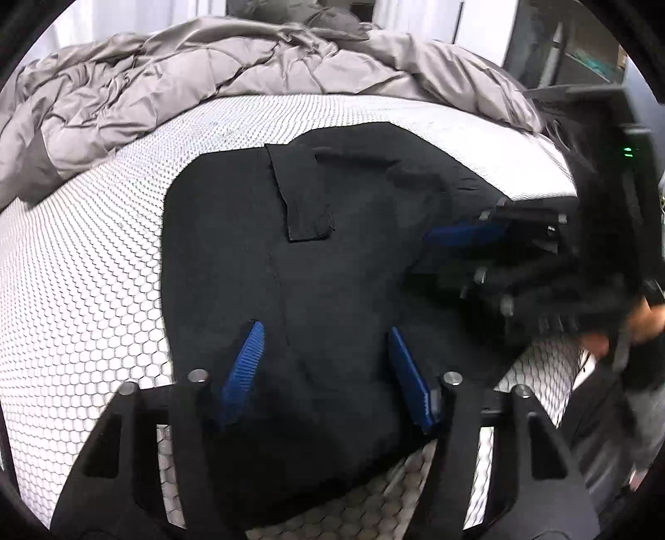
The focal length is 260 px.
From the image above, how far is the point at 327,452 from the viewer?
95 mm

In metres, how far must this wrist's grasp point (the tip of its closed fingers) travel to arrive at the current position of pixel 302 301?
0.025

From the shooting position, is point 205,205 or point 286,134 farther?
point 286,134

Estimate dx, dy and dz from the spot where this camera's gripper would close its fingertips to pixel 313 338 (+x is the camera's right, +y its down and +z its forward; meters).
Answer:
(-0.006, 0.003, 0.002)

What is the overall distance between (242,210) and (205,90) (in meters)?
0.504

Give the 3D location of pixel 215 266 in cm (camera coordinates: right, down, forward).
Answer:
(-7.0, 0.0, 15.5)

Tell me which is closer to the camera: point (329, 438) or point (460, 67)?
point (329, 438)

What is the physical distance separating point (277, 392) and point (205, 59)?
699 mm

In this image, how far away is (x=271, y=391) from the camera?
11.2cm

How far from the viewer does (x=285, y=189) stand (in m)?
0.199

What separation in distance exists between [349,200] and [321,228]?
0.040m

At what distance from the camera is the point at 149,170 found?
28.1cm

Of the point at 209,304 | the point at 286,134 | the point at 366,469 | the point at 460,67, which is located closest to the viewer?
the point at 366,469

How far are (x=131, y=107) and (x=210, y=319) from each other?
0.521 metres

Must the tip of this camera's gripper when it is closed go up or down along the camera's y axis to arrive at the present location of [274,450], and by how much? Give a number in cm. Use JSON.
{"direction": "down", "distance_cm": 4.9}

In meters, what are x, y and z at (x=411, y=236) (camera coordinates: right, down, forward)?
(0.062, -0.022, 0.180)

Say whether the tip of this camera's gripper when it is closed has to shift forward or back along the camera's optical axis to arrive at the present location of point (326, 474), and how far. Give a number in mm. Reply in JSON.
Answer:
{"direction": "back", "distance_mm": 41}

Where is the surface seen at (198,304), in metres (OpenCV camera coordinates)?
(-0.076, 0.023, 0.140)

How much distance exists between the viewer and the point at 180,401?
61 mm

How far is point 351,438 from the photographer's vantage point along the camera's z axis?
0.329 feet

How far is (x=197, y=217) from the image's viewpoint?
17.4 cm

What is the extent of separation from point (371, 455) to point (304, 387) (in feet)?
0.156

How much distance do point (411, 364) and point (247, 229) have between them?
13.8cm

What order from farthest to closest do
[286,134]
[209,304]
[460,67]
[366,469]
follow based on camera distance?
[460,67]
[286,134]
[209,304]
[366,469]

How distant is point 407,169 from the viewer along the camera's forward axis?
226 millimetres

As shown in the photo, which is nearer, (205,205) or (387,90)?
(205,205)

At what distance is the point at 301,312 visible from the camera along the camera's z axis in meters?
0.143
